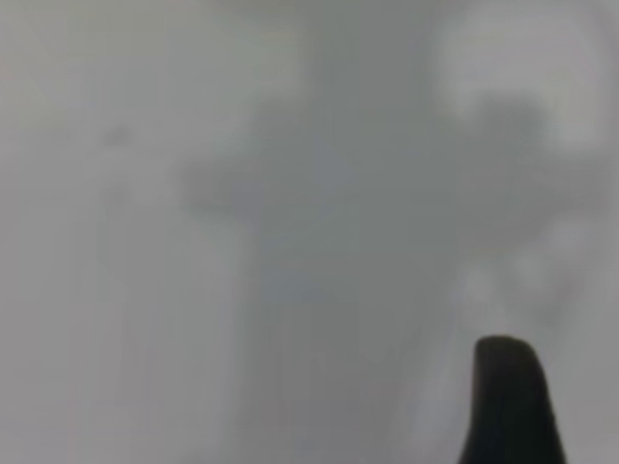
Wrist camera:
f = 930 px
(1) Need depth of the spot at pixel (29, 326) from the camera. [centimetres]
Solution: 39.3 centimetres
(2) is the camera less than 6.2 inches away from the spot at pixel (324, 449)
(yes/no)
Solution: no
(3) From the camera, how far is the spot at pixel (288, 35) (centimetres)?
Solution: 36.3 centimetres
